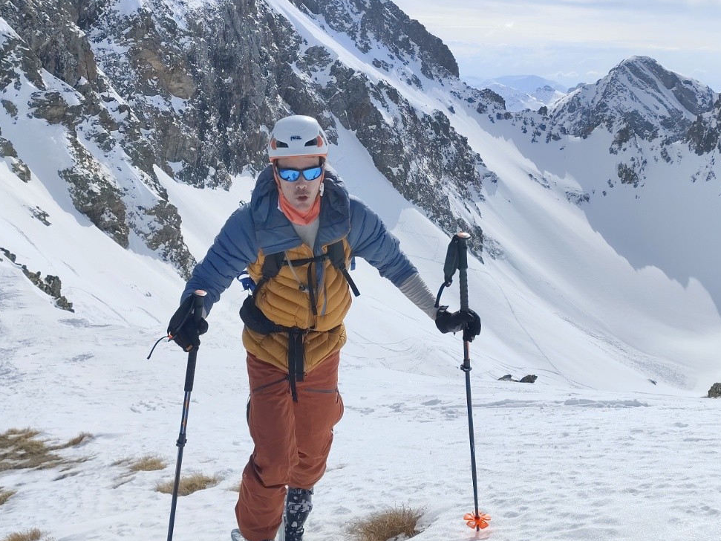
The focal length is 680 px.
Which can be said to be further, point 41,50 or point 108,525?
point 41,50

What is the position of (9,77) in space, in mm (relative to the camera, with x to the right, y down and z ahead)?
(-29843, -16370, 56361)

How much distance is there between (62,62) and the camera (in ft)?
207

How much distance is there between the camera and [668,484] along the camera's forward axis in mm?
6283

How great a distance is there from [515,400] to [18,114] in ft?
178

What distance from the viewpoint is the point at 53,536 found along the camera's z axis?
7.38 meters

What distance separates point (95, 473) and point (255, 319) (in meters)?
6.11

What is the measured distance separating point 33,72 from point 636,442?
6216 centimetres

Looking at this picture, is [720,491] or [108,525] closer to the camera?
[720,491]

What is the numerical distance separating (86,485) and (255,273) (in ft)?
18.8

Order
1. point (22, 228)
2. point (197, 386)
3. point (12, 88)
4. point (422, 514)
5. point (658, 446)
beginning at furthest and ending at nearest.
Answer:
point (12, 88) > point (22, 228) > point (197, 386) > point (658, 446) > point (422, 514)

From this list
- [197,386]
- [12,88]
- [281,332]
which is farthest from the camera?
[12,88]

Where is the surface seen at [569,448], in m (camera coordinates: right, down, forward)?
(2.51, 2.13, 8.46)

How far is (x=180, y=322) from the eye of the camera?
5263 millimetres

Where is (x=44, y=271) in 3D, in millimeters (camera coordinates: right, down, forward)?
(-17173, 38, 36716)

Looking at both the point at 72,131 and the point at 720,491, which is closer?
the point at 720,491

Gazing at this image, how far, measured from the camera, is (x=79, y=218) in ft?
172

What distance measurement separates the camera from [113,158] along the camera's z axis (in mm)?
62709

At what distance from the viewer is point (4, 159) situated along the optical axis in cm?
5024

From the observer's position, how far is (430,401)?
14034 mm

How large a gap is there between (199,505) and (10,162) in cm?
5018

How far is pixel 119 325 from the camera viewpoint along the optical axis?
20.6 meters

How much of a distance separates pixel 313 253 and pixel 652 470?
4.08 meters
